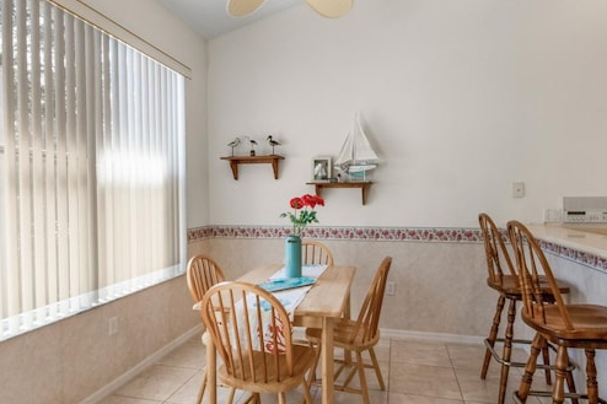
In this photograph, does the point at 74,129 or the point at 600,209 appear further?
the point at 600,209

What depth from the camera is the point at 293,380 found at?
65.6 inches

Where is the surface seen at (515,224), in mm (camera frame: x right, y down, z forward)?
(999, 105, 1805)

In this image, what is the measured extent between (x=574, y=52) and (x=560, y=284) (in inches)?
71.1

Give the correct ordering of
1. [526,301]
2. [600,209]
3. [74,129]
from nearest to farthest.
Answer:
[526,301] → [74,129] → [600,209]

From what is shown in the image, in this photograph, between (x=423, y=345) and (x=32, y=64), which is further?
(x=423, y=345)

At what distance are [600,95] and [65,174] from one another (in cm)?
371

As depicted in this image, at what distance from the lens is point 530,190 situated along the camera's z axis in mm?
3016

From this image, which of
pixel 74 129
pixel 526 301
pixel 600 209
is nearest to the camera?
pixel 526 301

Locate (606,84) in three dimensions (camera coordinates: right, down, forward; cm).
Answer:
(228, -89, 289)

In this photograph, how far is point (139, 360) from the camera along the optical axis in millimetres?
2670

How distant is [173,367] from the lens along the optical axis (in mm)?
2741

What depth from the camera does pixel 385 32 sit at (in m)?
3.24

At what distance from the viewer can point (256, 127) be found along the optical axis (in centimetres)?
354

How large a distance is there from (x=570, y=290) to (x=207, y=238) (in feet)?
9.33

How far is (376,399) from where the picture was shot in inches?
90.6

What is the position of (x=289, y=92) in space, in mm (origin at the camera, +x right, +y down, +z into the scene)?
(-131, -989, 3455)

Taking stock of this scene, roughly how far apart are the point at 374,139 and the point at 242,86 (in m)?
1.33

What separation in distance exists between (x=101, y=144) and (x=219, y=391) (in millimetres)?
1742

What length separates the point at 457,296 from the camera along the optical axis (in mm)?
3163

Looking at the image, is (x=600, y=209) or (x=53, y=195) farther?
(x=600, y=209)

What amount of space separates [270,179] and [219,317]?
1.74 m

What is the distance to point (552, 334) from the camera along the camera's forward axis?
159 cm
